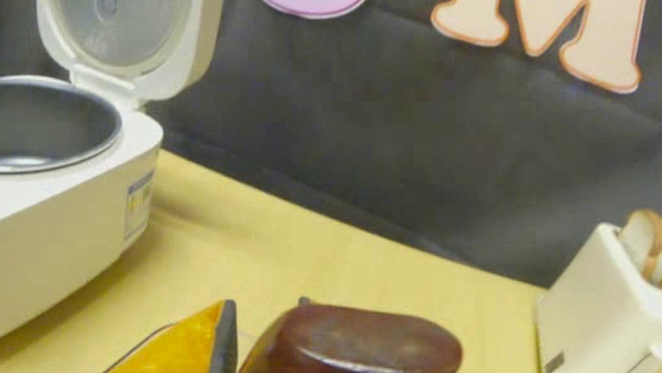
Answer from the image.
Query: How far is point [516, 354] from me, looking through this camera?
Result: 39.2 cm
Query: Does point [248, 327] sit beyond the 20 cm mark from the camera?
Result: yes
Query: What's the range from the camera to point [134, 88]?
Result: 32.1 cm
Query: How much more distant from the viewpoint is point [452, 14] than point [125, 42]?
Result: 22.6 cm
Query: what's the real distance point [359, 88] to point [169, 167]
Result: 32.8 cm
